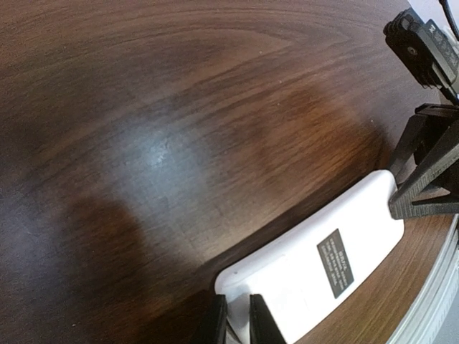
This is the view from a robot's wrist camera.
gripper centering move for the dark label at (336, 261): right: 2.0 inches, then up: 0.1 inches
